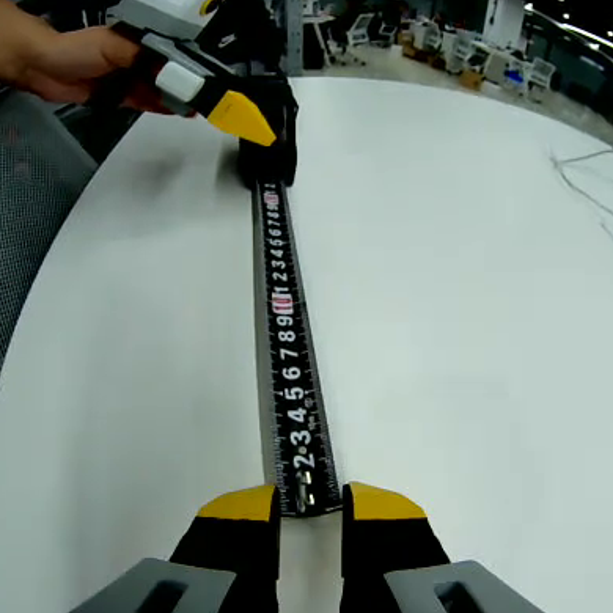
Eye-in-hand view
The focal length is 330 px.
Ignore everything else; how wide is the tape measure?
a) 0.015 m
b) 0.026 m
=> b
